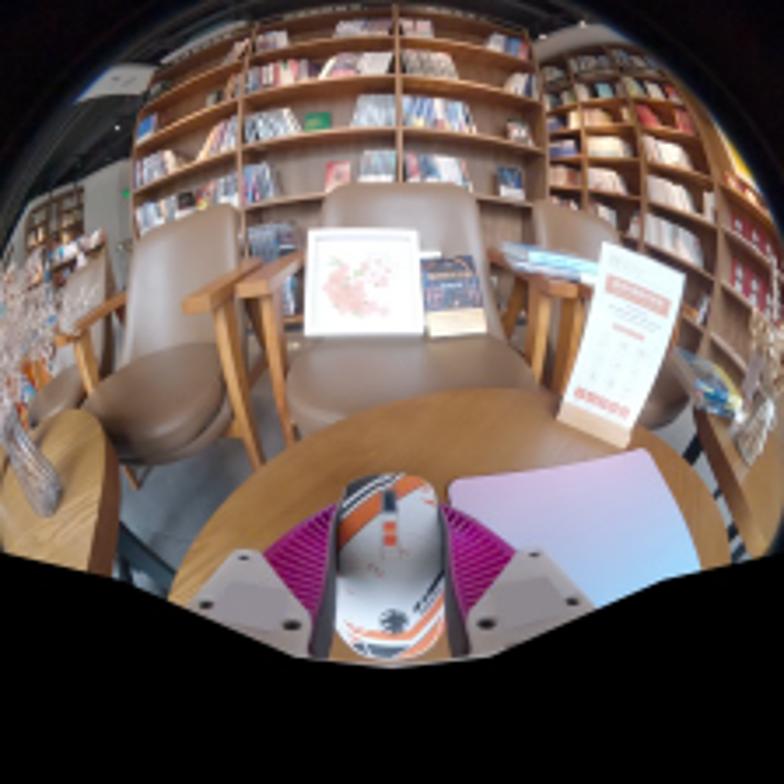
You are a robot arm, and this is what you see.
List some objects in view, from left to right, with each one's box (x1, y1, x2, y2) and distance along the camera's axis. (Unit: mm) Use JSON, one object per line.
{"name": "brown leather armchair", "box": [74, 206, 262, 469], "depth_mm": 557}
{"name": "brown leather armchair", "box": [238, 182, 536, 444], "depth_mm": 560}
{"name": "white framed floral picture", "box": [304, 228, 424, 336], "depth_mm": 715}
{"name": "pink blue mouse pad", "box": [336, 472, 444, 662], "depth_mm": 120}
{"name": "dark blue book", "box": [420, 256, 486, 336], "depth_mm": 724}
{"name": "pink blue mouse pad", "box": [448, 448, 700, 609], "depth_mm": 200}
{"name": "brown leather armchair", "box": [514, 200, 690, 430], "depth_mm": 609}
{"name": "white menu sign", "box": [560, 242, 686, 448], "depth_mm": 225}

